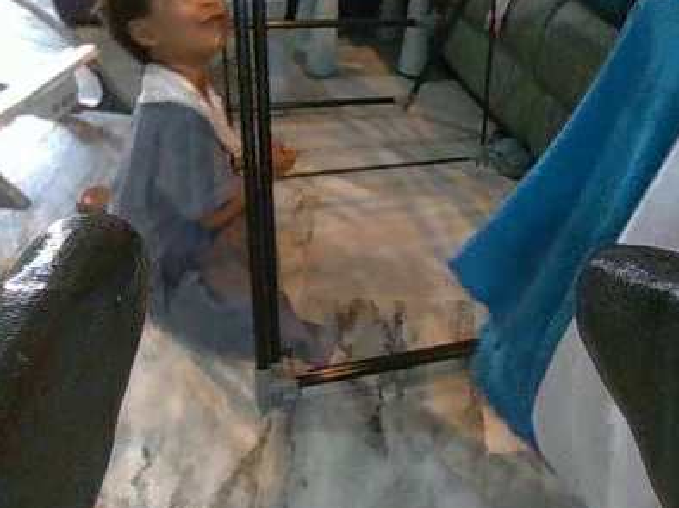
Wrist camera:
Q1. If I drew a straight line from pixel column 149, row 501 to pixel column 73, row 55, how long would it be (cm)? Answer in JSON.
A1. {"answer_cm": 83.4}

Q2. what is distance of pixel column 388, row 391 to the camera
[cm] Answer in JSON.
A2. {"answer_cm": 103.8}

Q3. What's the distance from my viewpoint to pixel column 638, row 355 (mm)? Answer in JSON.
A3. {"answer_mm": 89}

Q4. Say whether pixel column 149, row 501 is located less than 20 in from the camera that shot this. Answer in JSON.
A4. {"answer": false}

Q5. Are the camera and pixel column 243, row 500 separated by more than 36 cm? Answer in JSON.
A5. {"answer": true}

